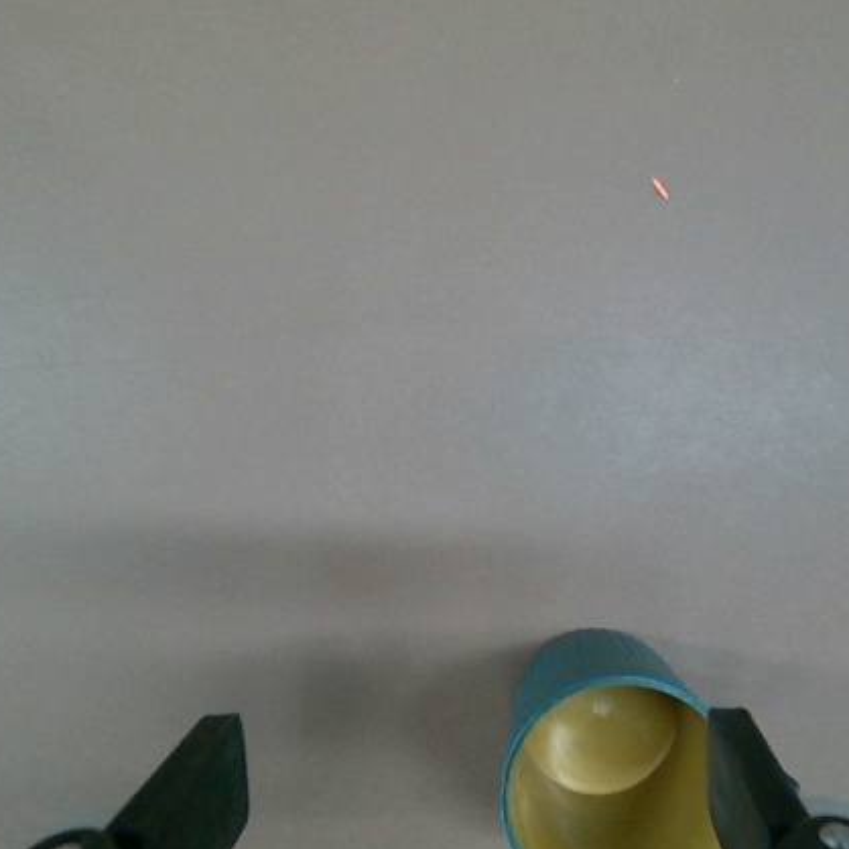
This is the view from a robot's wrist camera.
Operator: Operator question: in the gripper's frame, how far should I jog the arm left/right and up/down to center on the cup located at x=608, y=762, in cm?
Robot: 4.7 right; 10.3 down
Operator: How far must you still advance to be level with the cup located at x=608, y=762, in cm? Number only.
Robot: 17.1
